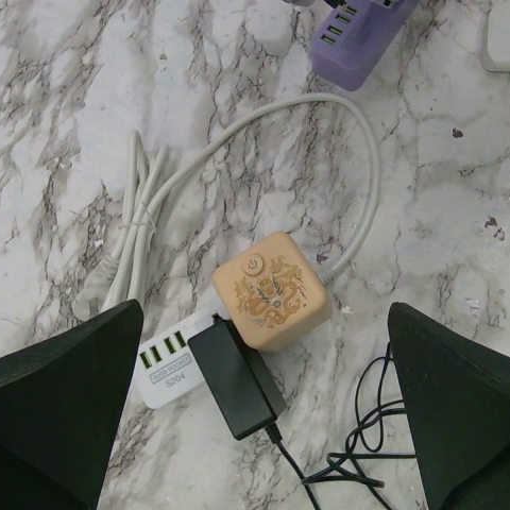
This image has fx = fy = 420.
In Hebrew reading order, which of the white power strip seen at <167, 371> or the purple power strip seen at <356, 34> would be read first?
the purple power strip
If the aim is to nudge the white power strip seen at <167, 371> so it ends up further from the purple power strip seen at <356, 34>, should the gripper contact the white power strip seen at <167, 371> on its right or left side from the camera's perspective?
right
Reading the image line by line, starting at the top like a page of text, which of the purple power strip seen at <356, 34> or the white power strip seen at <167, 371> comes earlier?
the purple power strip
